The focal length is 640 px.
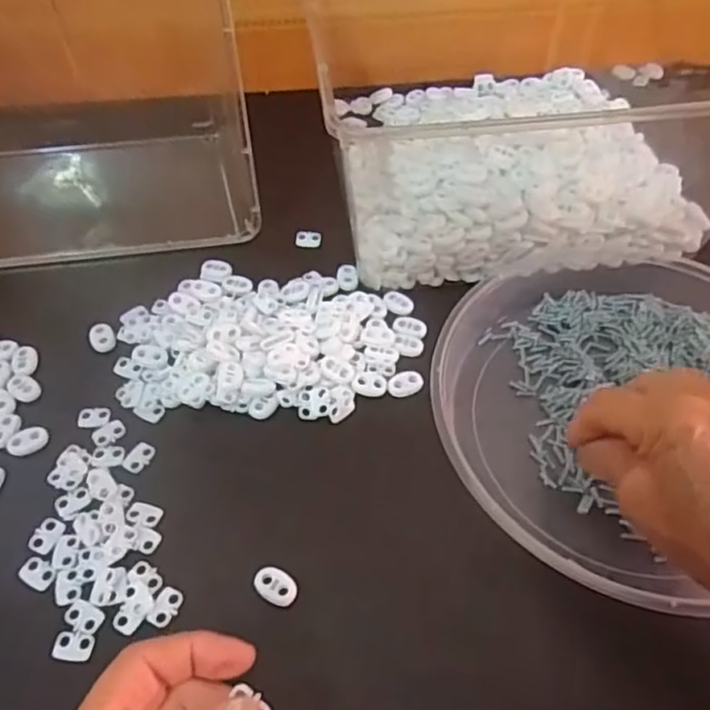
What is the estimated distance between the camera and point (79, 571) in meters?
0.34

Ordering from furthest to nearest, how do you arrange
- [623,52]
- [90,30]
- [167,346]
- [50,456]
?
[623,52] → [90,30] → [167,346] → [50,456]

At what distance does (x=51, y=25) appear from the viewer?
56.3cm

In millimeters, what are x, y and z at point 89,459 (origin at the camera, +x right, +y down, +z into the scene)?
(-154, 61, 374)

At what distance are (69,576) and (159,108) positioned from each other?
0.41 m

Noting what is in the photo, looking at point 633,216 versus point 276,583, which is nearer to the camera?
point 276,583

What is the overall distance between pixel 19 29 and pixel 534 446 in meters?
0.56

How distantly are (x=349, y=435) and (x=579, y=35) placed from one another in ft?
1.54

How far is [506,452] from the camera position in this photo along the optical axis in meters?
0.38

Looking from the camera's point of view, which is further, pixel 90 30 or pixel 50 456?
pixel 90 30

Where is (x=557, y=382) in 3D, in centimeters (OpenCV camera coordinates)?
(12.8, 1.8, 40.6)

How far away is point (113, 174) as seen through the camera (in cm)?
58.8

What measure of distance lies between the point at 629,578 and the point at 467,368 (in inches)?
6.00

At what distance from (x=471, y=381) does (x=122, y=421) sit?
21.8cm

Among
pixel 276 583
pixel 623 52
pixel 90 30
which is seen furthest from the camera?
pixel 623 52

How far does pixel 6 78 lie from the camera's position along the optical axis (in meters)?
0.59

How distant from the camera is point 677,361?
417 millimetres

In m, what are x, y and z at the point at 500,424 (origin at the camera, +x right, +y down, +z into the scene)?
(0.088, 0.042, 0.390)

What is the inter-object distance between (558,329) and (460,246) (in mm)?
87

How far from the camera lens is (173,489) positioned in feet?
1.20

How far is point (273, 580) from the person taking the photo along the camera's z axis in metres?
0.33

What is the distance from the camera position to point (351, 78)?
640 mm
